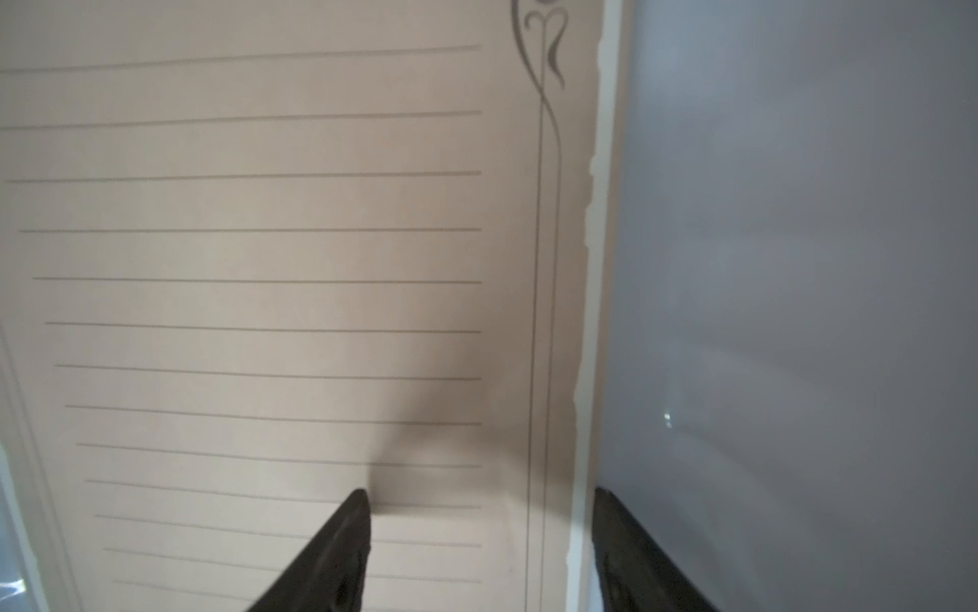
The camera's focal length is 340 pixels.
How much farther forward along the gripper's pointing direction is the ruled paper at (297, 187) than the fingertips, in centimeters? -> Around 2.1 cm to go.
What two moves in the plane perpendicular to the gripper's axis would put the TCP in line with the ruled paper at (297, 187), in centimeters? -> The gripper should go 4.3 cm to the left and 7.5 cm up.
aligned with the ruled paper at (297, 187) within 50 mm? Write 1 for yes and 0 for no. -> 0
